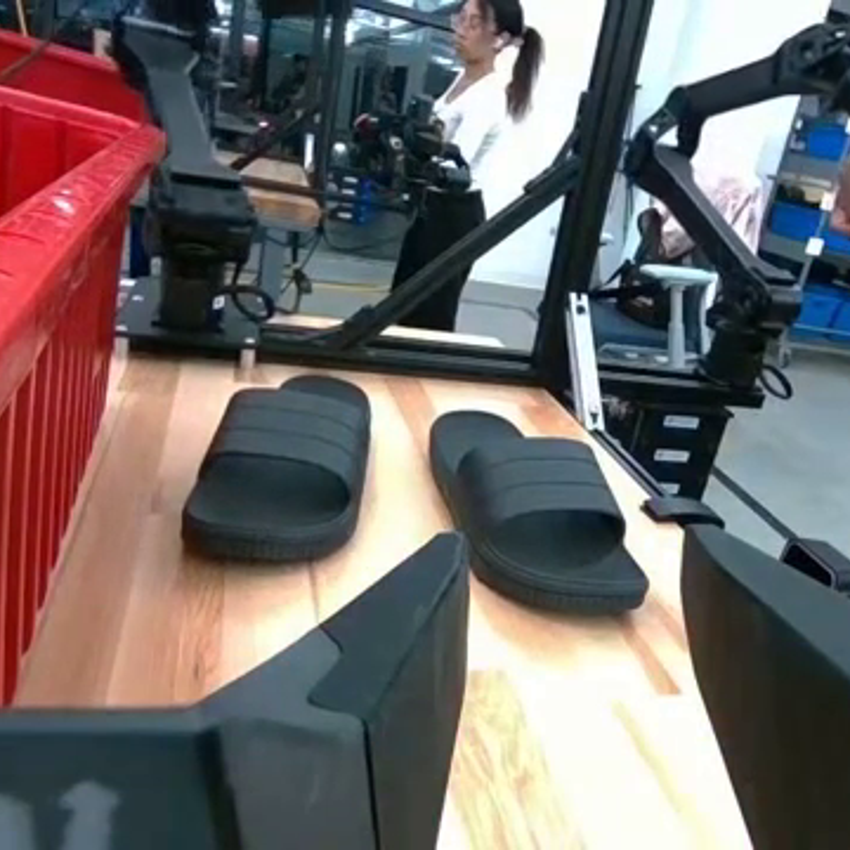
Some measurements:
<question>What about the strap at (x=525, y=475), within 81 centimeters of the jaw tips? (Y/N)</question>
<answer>Y</answer>
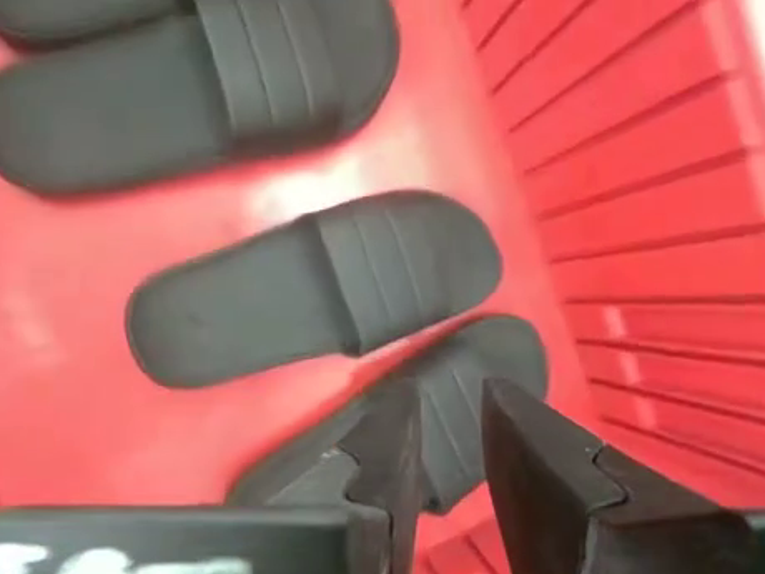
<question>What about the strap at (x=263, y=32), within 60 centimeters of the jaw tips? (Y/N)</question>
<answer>Y</answer>
